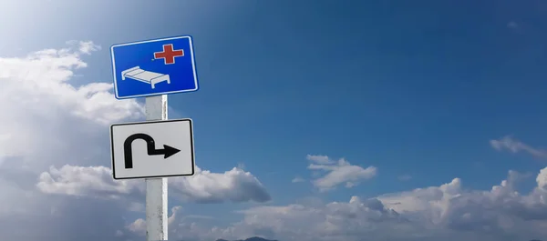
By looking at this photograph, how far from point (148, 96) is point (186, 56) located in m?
0.64

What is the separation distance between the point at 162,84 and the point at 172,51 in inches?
16.4

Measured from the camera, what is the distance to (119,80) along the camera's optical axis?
621 centimetres

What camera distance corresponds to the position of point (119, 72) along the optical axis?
6.24m

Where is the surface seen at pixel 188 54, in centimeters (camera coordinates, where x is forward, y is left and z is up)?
(616, 100, 78)

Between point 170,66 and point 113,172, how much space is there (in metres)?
1.37

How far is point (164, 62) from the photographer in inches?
242

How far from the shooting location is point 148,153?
5801mm

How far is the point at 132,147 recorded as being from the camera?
5.84 meters

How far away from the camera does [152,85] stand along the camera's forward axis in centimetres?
608

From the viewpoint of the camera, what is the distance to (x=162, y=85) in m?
6.08

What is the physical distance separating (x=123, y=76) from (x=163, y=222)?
179 centimetres

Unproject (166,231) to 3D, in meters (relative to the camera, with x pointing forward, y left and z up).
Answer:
(5.78, 1.18, -1.22)

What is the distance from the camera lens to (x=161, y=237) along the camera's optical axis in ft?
18.8

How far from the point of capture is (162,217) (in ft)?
18.9

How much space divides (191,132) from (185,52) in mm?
1025

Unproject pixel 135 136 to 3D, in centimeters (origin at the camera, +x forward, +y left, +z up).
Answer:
(587, 154, -18)

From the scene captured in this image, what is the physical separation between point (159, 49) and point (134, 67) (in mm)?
372
